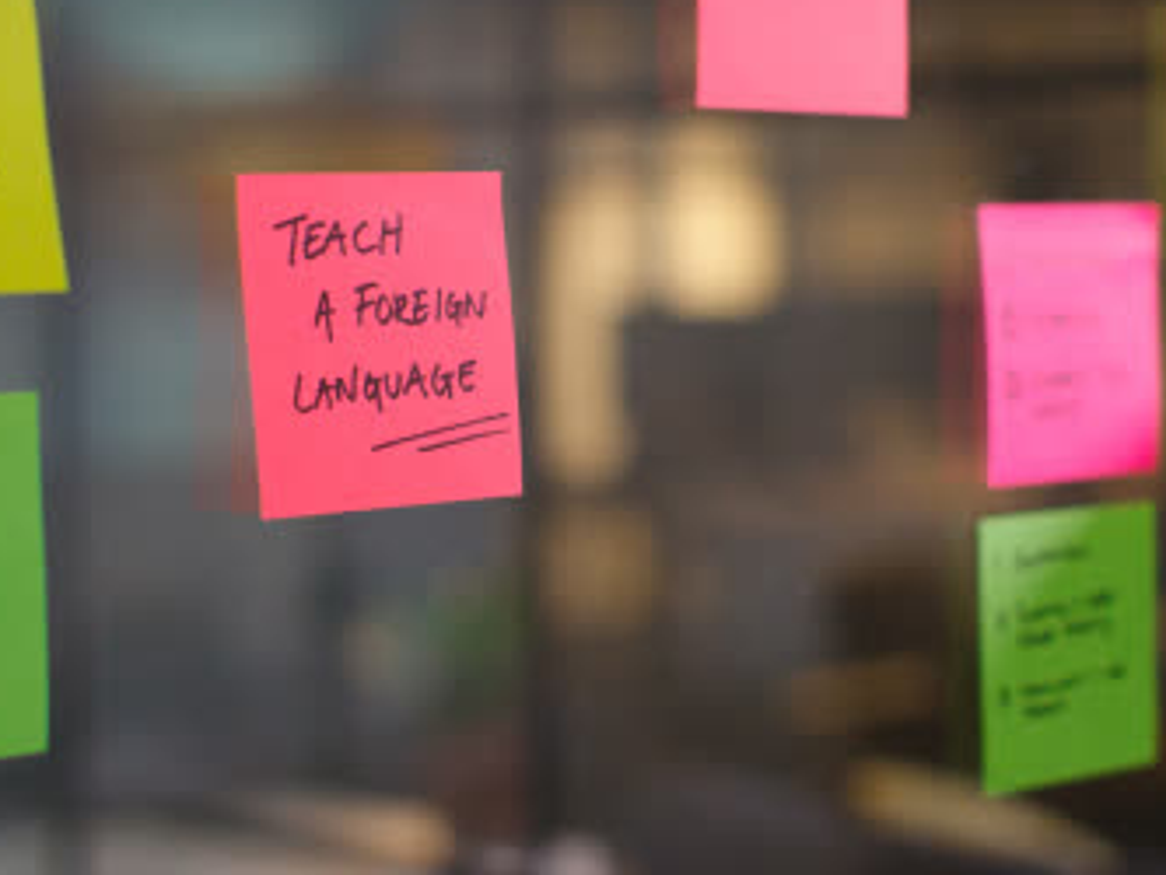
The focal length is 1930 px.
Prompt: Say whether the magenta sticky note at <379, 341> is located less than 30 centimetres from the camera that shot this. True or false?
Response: False.

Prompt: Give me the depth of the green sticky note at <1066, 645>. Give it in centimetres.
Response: 53.3 centimetres.

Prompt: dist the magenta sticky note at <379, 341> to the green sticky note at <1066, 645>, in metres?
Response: 0.212 metres.

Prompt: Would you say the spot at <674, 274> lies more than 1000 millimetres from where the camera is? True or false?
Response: False.

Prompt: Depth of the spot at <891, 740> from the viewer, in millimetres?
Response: 512 millimetres.

